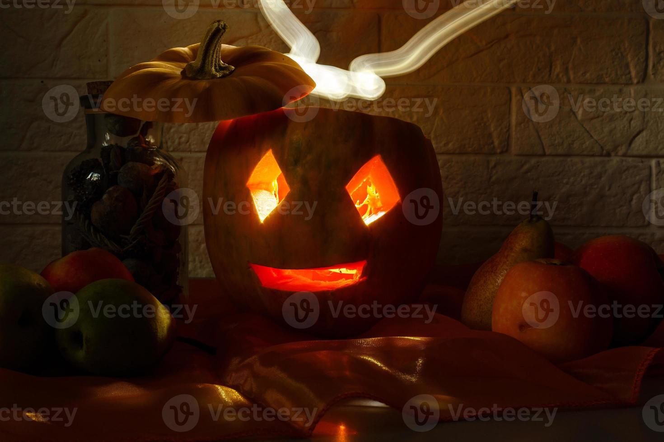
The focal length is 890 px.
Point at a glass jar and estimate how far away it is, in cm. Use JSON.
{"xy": [127, 199], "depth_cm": 64.5}
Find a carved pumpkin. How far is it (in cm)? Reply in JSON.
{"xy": [337, 222], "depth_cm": 63.2}
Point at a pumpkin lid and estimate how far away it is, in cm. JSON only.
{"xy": [208, 83], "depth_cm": 64.2}
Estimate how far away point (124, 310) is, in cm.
55.2
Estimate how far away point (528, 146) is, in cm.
83.3
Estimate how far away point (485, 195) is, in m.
0.83
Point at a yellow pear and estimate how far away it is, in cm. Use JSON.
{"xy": [501, 264], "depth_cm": 66.0}
